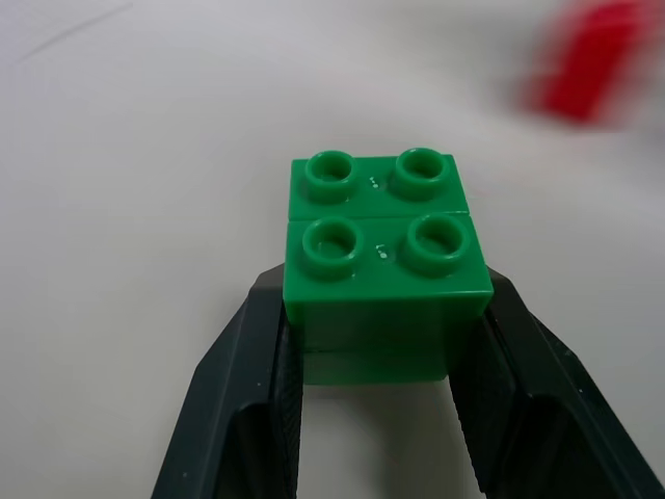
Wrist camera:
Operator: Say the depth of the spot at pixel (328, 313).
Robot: The camera is 7.0 centimeters from the spot at pixel (328, 313).
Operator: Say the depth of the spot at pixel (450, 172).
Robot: The camera is 8.3 centimeters from the spot at pixel (450, 172).
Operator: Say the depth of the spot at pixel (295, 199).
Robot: The camera is 8.0 centimeters from the spot at pixel (295, 199).
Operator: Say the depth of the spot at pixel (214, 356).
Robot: The camera is 6.7 centimeters from the spot at pixel (214, 356).
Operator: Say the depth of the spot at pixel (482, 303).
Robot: The camera is 6.8 centimeters from the spot at pixel (482, 303).
